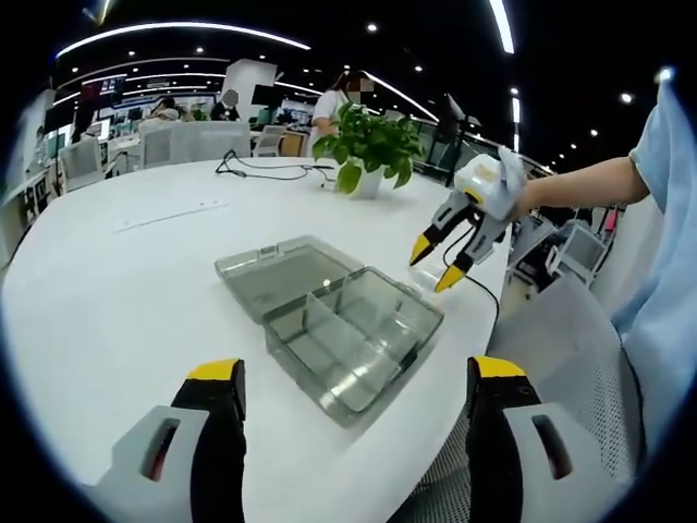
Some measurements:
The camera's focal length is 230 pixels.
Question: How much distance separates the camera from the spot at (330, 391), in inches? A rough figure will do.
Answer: 5

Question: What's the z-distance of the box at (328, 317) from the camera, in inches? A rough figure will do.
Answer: 8

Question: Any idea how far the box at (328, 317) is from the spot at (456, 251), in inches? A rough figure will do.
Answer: 18

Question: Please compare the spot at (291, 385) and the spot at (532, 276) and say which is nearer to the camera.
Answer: spot at (291, 385)

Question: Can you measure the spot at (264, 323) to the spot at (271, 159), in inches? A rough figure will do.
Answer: 41

